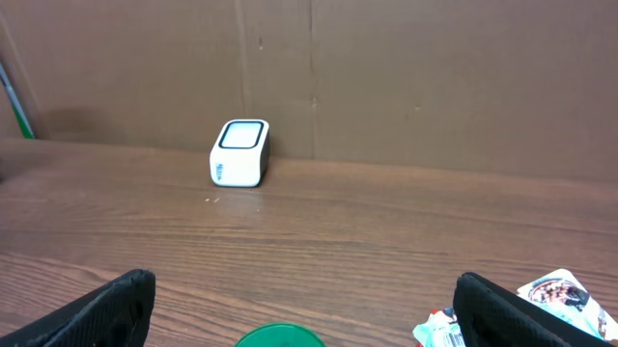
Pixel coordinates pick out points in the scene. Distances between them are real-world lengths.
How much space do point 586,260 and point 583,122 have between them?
260mm

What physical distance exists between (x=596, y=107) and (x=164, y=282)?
66.8cm

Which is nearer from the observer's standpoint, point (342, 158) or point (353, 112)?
point (353, 112)

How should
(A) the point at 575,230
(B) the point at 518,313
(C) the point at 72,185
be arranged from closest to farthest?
1. (B) the point at 518,313
2. (A) the point at 575,230
3. (C) the point at 72,185

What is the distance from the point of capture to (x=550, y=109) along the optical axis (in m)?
0.505

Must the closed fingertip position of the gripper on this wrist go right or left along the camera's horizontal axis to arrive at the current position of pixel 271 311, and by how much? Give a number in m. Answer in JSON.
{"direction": "left", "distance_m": 0.034}

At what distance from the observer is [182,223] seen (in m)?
0.458

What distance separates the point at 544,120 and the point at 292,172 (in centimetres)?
44.0

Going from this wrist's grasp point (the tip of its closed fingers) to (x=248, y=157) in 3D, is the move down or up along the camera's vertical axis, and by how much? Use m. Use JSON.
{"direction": "up", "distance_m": 0.060}

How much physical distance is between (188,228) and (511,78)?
0.553 meters

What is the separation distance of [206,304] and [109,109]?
68.1 centimetres

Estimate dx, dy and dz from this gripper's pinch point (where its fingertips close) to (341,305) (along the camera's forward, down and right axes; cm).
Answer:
(21.9, 9.9, 3.5)

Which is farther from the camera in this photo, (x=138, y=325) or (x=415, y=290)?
(x=415, y=290)

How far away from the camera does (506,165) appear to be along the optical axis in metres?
0.562

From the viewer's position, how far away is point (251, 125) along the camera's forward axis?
23.37 inches

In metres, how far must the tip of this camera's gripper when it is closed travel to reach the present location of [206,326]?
0.250

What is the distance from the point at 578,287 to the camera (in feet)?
0.900

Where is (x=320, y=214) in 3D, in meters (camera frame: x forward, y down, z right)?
(0.468, 0.063, 0.021)

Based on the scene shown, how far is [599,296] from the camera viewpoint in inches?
12.35

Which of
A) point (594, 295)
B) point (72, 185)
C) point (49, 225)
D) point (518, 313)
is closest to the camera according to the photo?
point (518, 313)

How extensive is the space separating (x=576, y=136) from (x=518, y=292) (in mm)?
370

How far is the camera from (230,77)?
643 mm

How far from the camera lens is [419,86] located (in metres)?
0.546

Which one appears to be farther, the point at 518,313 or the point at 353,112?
the point at 353,112

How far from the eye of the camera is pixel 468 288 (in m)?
0.087

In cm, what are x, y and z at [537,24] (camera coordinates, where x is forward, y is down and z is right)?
(46.3, -22.1, 34.5)

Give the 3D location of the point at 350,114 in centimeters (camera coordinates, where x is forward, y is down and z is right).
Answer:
(60.2, -11.2, 8.4)
